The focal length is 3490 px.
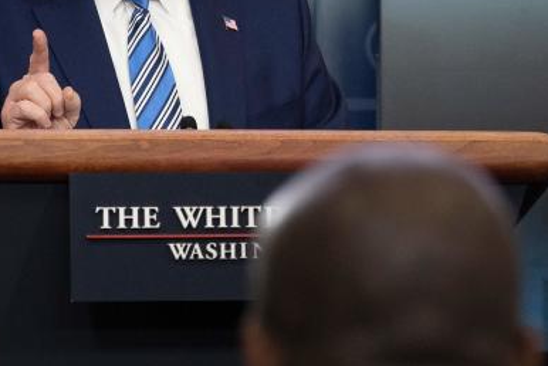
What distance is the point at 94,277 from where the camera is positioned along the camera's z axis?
12.3ft

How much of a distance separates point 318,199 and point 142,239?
2.12 metres

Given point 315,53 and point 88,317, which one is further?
point 315,53

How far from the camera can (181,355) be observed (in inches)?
152

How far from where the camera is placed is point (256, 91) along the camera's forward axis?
5.28 meters

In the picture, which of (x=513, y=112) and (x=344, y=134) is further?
(x=513, y=112)

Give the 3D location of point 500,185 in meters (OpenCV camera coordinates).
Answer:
(0.25, 0.00, 3.91)

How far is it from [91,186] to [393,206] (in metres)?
2.12

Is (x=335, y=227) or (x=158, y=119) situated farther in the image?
(x=158, y=119)

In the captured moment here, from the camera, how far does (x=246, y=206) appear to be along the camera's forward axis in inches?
149

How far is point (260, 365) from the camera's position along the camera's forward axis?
5.68 feet

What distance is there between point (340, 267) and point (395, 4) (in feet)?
24.5

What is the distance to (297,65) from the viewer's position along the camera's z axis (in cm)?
539

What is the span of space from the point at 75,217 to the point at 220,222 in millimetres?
160

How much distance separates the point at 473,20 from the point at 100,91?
13.7ft

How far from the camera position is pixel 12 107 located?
4.22 m

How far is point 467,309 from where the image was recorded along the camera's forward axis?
1.66m

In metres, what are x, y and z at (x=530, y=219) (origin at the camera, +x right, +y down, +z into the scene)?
(0.66, 0.09, 9.03)

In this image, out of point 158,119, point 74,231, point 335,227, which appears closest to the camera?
point 335,227

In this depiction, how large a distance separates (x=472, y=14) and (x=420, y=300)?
7.57 metres

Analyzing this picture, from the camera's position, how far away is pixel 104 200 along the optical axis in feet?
12.4

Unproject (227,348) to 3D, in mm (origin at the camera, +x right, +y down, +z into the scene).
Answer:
(-51, 184, 3892)

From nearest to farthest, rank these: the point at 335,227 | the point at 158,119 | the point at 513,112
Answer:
the point at 335,227 < the point at 158,119 < the point at 513,112
